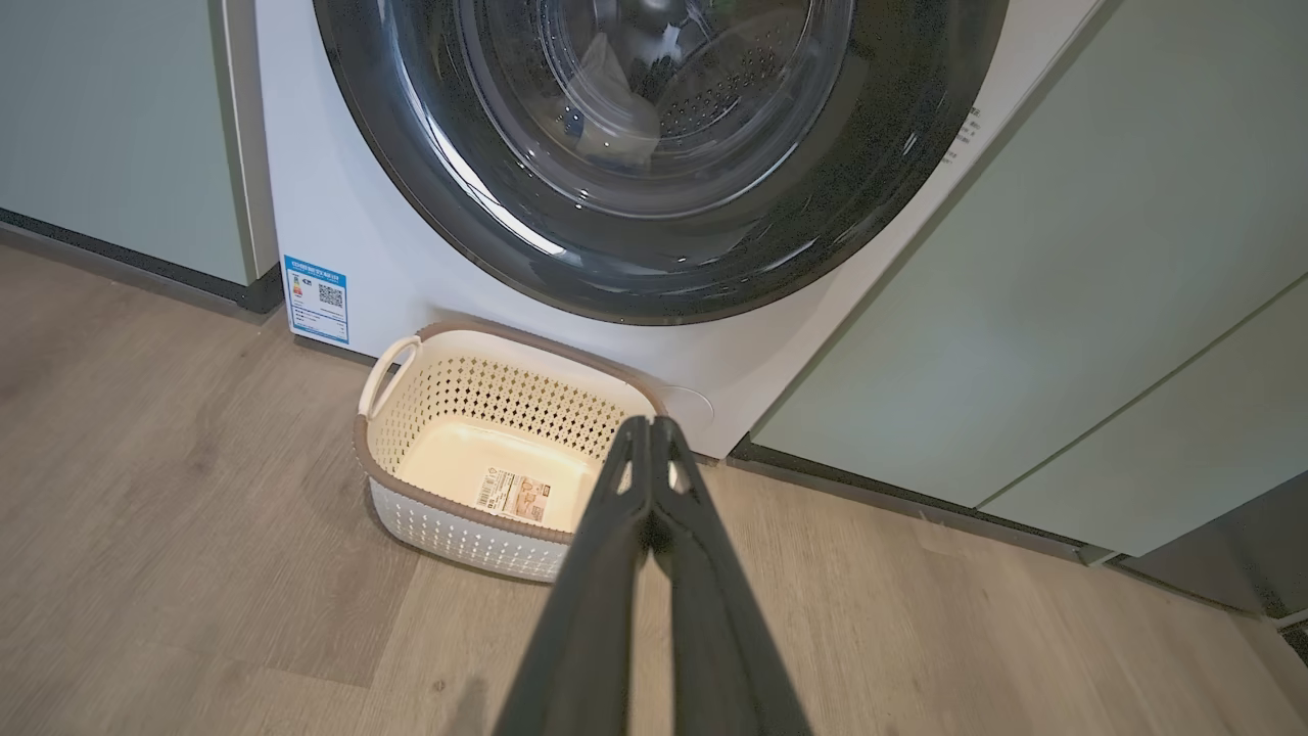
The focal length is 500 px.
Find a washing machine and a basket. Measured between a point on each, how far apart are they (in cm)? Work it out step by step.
Washing machine: at (634, 177), depth ~ 45.8 cm
Basket: at (497, 412), depth ~ 64.4 cm
Gap in the image plane ~ 29.9 cm
Depth gap = 64.4 - 45.8 = 18.6 cm
Total distance = sqrt(gap in the image plane**2 + depth gap**2) = sqrt(29.9**2 + 18.6**2) = 35.2 cm
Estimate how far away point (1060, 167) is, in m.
0.419
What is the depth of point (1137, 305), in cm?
51.2
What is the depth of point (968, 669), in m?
0.672
